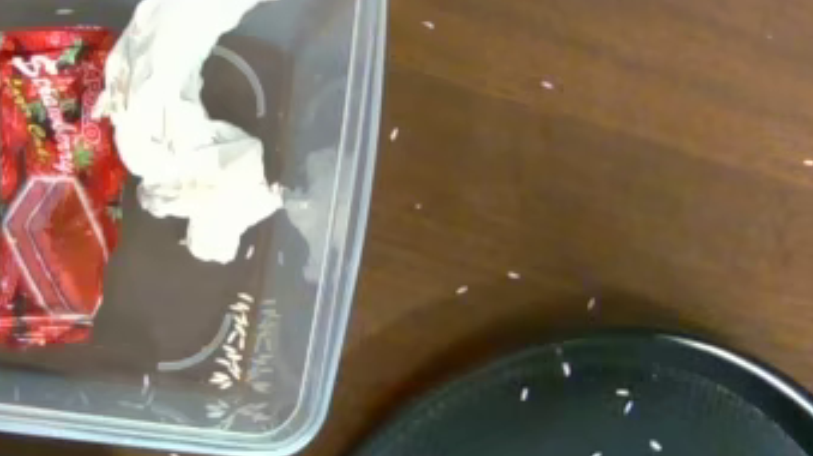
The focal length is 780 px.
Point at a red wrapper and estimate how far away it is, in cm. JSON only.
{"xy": [58, 157], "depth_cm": 32.5}
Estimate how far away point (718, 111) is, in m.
0.416
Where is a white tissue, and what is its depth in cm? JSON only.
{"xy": [190, 154], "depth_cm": 32.5}
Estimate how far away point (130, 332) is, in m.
0.333
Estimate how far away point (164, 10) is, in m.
0.303
